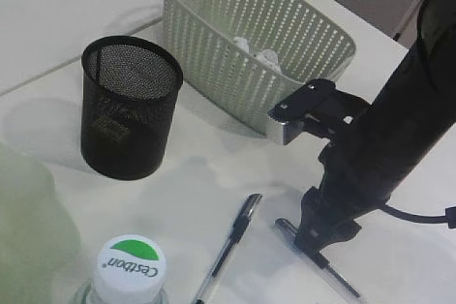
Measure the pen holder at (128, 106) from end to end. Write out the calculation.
Actual size: about 13.1 cm
Opposite edges: (130, 180), (132, 37)
Apparent size = sqrt((132 - 130)^2 + (180 - 37)^2) = 143 px
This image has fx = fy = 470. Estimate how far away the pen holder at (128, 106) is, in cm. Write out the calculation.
Distance = focal length * actual size / apparent size = 470 * 13.1 / 143 = 43.1 cm
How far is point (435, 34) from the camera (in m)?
0.269
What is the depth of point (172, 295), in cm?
41.1
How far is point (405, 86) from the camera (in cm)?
30.4
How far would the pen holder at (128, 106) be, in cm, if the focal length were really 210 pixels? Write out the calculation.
Distance = focal length * actual size / apparent size = 210 * 13.1 / 143 = 19.2 cm
